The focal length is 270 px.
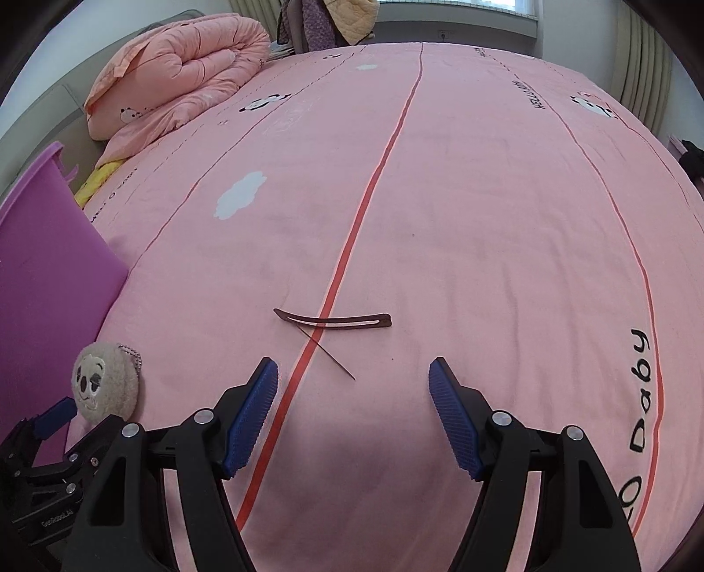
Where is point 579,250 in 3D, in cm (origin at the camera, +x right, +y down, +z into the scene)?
(16.7, -3.7, 14.6)

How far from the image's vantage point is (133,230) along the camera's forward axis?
0.29m

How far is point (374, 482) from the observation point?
10.6 centimetres

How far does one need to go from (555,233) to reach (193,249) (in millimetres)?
310

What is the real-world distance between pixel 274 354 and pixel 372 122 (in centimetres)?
30.2

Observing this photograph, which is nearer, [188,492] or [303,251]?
[188,492]

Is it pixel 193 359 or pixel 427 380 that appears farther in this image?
pixel 193 359

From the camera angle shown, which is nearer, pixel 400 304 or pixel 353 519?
pixel 353 519

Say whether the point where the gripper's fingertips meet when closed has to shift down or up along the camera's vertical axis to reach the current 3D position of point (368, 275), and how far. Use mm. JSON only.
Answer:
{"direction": "up", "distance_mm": 52}

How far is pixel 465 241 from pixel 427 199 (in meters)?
0.05

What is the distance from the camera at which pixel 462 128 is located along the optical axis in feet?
0.83

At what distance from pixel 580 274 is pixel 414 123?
0.832 ft

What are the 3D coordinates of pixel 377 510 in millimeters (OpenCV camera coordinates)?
(11, 98, 98)

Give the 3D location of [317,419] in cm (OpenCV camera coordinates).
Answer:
(-1.8, 6.0, 12.7)

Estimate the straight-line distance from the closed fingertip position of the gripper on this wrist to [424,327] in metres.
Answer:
0.05

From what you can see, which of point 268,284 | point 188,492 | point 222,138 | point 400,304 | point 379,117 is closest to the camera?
point 188,492

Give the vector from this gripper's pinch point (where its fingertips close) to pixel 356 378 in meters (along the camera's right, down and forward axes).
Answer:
(0.000, 0.004, 0.006)

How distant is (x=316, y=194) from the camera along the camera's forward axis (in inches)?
8.80

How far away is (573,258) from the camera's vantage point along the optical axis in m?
0.14

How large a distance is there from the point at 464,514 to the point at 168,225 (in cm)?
37.6

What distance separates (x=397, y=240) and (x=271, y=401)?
12.9 cm

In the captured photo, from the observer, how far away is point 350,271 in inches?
6.84

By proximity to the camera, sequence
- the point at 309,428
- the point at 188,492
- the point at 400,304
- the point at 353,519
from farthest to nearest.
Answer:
the point at 400,304, the point at 309,428, the point at 353,519, the point at 188,492

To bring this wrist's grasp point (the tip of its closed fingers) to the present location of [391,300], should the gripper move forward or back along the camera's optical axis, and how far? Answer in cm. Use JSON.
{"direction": "forward", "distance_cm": 2.7}

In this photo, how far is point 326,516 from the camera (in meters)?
0.10

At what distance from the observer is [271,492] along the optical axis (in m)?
0.11

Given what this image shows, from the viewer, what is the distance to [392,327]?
147 millimetres
